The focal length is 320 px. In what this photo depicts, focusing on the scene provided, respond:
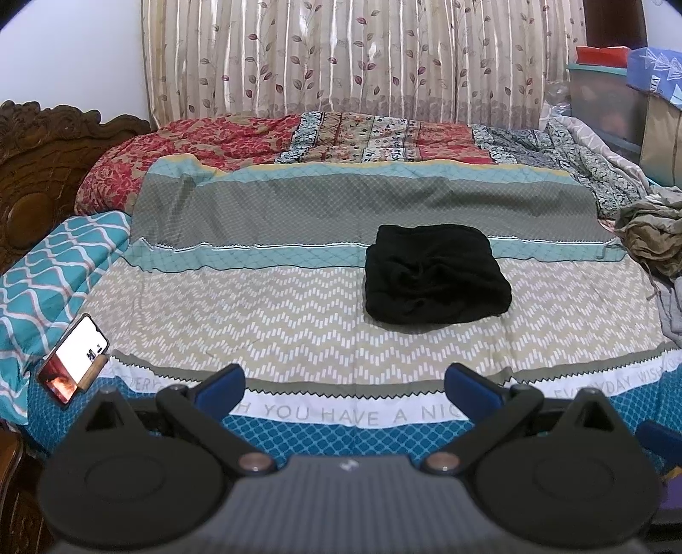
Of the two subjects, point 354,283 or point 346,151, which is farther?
point 346,151

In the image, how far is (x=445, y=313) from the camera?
445 mm

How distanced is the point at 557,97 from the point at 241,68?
1.51m

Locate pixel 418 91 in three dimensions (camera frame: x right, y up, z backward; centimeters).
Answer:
(32.0, 92.4, -122.2)

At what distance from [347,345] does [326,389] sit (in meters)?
0.08

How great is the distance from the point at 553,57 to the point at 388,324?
1612mm

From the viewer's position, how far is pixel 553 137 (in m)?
0.99

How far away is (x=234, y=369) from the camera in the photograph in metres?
0.13

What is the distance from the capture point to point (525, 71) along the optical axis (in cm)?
107.6

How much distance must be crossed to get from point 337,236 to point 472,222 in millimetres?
318

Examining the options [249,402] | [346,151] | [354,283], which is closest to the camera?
[249,402]

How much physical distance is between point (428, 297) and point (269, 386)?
0.25 metres

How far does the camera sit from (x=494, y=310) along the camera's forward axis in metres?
0.44

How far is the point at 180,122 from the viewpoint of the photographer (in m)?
1.06

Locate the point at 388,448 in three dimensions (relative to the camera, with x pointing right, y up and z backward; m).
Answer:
(0.042, -0.161, -0.300)

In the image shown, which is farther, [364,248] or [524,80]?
[524,80]

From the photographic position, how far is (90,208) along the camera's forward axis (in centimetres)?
70.1

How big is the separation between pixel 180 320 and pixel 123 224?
1.531ft

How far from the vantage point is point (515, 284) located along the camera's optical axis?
0.50 m

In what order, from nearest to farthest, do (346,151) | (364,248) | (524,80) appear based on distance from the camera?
1. (364,248)
2. (346,151)
3. (524,80)

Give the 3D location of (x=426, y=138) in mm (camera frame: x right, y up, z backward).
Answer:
(289, 576, -1061)

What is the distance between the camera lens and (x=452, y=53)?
1.07 m

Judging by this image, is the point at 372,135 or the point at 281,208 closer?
the point at 281,208
